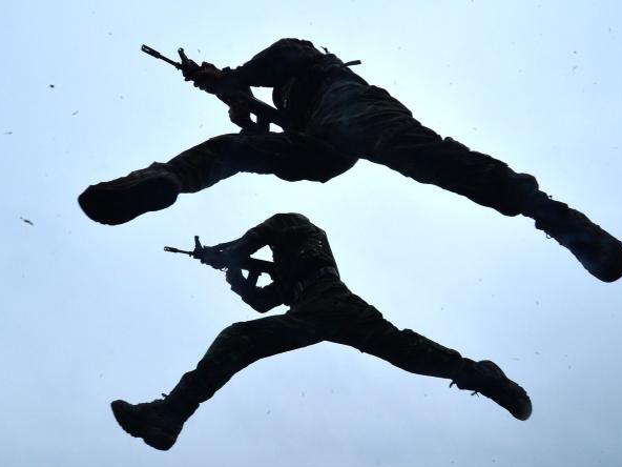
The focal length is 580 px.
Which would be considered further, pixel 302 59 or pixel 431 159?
pixel 302 59

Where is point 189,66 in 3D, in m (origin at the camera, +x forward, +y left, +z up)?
(4.18, 0.86, 1.18)

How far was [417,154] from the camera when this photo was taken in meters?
3.41

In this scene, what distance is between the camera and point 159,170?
10.8 feet

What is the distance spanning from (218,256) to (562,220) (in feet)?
8.94

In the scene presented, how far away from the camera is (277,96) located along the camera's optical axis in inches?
184

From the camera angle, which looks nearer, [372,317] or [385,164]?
[385,164]

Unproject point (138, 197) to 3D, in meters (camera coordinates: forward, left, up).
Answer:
(3.03, 0.89, 0.19)

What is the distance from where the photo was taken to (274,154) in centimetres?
422

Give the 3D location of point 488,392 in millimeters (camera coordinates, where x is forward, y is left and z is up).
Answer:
(4734, -1467, -1316)

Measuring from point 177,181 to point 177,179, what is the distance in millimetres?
30

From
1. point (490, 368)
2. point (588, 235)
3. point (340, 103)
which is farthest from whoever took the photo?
point (490, 368)

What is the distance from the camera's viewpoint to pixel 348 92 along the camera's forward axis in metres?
4.04

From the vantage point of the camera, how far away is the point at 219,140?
13.0 ft

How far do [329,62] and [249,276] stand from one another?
6.12 ft

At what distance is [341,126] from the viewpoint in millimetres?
3799

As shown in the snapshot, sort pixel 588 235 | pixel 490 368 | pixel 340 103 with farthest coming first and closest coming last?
pixel 490 368 > pixel 340 103 > pixel 588 235

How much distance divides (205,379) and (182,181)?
51.0 inches

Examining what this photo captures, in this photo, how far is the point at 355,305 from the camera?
14.7 feet

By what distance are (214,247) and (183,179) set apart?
1464mm

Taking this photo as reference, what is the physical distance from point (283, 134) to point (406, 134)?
1.12 m

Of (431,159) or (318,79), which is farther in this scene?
(318,79)

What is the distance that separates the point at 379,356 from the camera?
4483 millimetres
